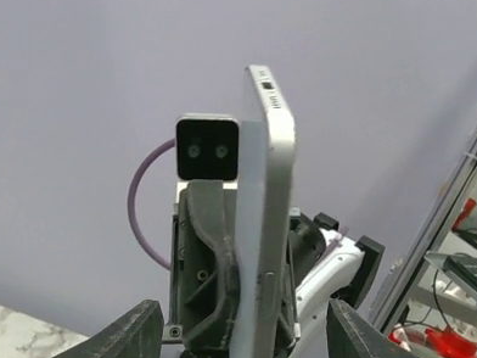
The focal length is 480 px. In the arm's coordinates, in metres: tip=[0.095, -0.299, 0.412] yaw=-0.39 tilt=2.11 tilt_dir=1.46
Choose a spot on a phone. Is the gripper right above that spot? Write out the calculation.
Phone: pixel (268, 146)
Going straight down, the gripper lands at: (244, 311)
Error right in the picture ~ -0.014 m (as if seen from straight overhead; perspective puts the point's pixel right of the landing spot)
Error up in the picture ~ -0.016 m (as if seen from straight overhead; perspective puts the point's pixel above the landing spot)
Picture right, in the arm's axes = (cos(yaw), sin(yaw)) = (cos(-0.39), sin(-0.39)) = (0.925, -0.380)
Picture up, in the arm's axes = (-sin(yaw), cos(yaw)) = (0.380, 0.925)
Move = error right * picture right + error up * picture up = -0.014 * (0.925, -0.380) + (-0.016) * (0.380, 0.925) = (-0.019, -0.009) m
Target = tip + move = (0.095, -0.299) + (-0.019, -0.009) = (0.076, -0.308) m
Distance to move = sqrt((-0.019)**2 + (-0.009)**2) = 0.021 m
Lined up (within 0.02 m)? 0.021 >= 0.02, so no
